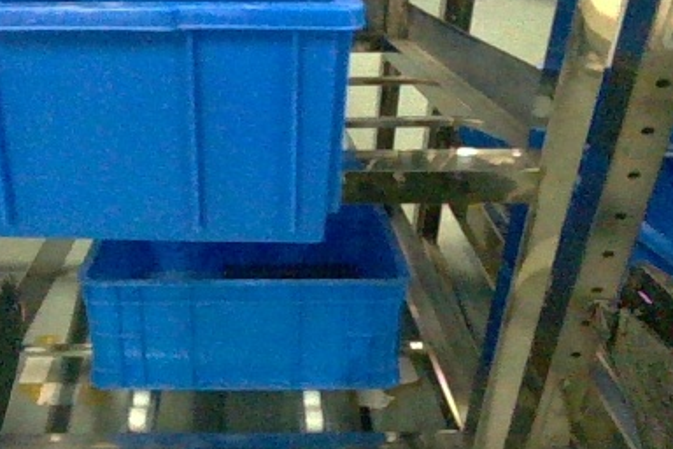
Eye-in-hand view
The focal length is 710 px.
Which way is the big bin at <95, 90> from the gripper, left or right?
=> Left!
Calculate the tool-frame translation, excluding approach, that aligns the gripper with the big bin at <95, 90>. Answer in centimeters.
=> Shift 11.2 cm to the left and 13.5 cm down.
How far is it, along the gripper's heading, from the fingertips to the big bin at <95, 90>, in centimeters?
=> About 33.6 cm, forward only.
